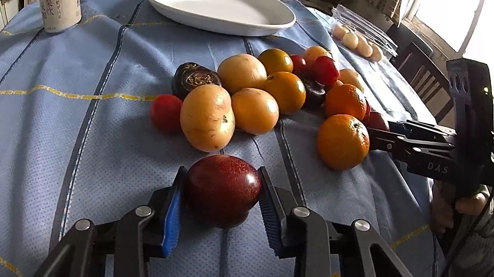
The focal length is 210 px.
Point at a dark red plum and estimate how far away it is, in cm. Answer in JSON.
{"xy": [224, 188], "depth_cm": 9.4}
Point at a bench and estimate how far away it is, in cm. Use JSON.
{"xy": [52, 125], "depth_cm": 12.9}
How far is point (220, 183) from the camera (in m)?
0.10
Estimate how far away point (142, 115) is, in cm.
15.8
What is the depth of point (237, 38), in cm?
27.0
